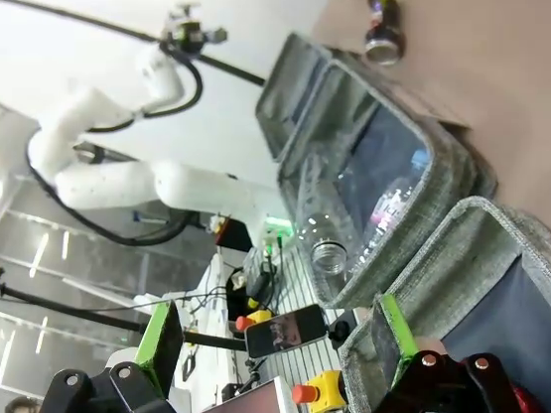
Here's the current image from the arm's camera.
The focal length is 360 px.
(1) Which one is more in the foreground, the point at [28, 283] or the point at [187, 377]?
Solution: the point at [187, 377]
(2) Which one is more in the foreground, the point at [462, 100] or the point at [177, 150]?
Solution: the point at [462, 100]
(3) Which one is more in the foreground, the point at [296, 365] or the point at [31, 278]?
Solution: the point at [296, 365]
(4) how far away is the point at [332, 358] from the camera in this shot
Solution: 0.69 m
